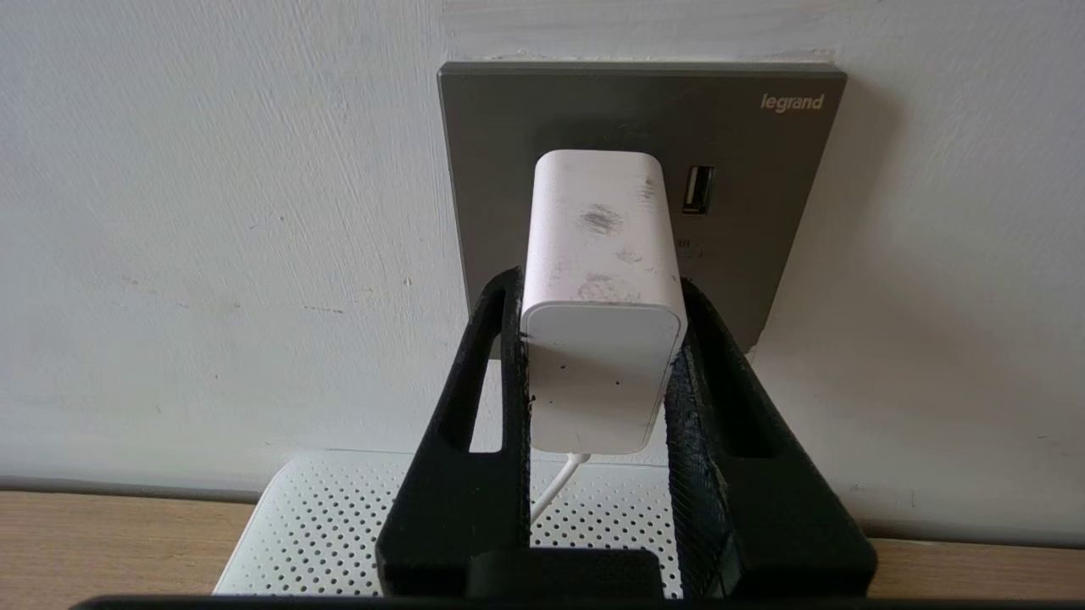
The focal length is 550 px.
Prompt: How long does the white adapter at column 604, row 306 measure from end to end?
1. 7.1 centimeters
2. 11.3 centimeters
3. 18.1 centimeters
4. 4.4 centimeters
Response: 1. 7.1 centimeters

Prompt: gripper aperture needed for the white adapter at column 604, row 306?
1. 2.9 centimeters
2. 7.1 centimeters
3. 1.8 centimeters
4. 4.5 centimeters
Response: 1. 2.9 centimeters

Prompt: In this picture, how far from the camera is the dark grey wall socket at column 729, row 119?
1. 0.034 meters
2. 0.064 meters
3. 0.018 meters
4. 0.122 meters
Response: 4. 0.122 meters

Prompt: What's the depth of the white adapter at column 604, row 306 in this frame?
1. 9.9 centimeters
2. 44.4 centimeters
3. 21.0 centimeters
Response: 1. 9.9 centimeters

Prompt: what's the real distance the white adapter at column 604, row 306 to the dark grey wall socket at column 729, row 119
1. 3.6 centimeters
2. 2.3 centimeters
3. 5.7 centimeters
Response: 3. 5.7 centimeters

